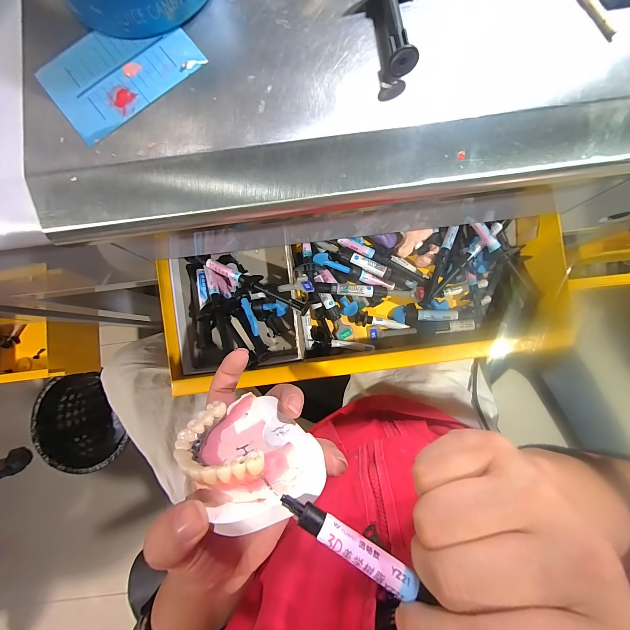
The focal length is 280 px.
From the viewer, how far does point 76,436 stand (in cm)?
77.1

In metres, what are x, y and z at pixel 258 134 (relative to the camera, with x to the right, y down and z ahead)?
(-0.031, -0.099, 0.153)

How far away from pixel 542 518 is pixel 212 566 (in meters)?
0.165

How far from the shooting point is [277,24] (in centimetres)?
15.9

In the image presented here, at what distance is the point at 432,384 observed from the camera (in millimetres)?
375

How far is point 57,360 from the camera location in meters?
0.540

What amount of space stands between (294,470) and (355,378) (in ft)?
1.044

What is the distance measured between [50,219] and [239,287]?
0.148 m

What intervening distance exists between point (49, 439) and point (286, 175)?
0.979 meters

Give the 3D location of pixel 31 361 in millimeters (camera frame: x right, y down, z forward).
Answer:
(-670, 110, 662)

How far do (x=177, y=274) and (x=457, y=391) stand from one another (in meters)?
0.375

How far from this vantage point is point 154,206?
15.7 cm

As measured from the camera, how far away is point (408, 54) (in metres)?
0.143

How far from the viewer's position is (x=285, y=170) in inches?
6.14

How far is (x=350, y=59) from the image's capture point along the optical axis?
6.16 inches

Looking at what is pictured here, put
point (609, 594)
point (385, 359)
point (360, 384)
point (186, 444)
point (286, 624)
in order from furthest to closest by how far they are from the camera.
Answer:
point (360, 384)
point (385, 359)
point (286, 624)
point (186, 444)
point (609, 594)

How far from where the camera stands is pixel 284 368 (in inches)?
10.68

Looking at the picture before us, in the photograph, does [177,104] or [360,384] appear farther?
[360,384]

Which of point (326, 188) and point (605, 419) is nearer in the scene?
point (326, 188)

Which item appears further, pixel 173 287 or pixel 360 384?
pixel 360 384

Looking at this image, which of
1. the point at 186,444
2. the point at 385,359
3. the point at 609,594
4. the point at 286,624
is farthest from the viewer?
the point at 385,359

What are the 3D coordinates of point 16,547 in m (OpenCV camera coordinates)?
(-1.040, 0.810, 0.974)

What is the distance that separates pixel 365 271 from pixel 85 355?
64.4 cm
